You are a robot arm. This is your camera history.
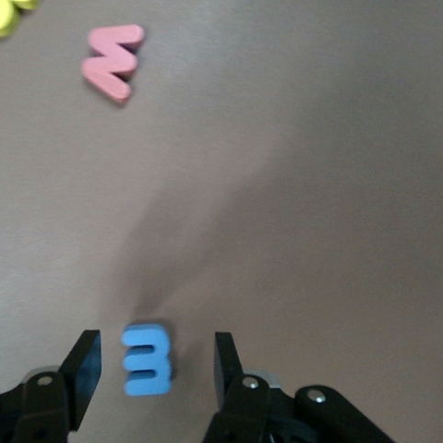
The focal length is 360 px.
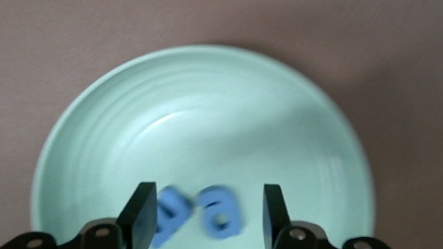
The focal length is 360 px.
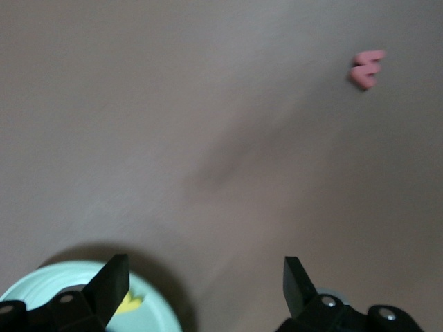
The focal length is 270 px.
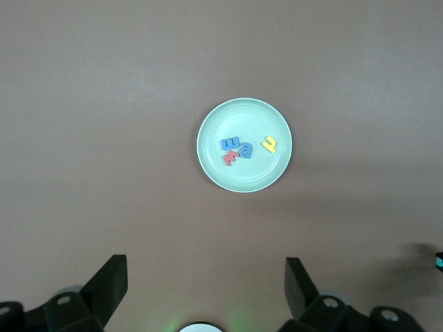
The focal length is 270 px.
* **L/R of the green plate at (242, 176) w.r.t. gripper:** right
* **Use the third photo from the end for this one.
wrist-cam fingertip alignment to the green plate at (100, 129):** 0.072m to the left / 0.025m up
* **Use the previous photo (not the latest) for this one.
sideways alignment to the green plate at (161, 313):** 0.054m to the left
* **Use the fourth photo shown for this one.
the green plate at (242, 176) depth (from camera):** 0.594m
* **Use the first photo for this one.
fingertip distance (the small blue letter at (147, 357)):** 0.025m
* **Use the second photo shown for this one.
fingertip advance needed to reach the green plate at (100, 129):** 0.061m
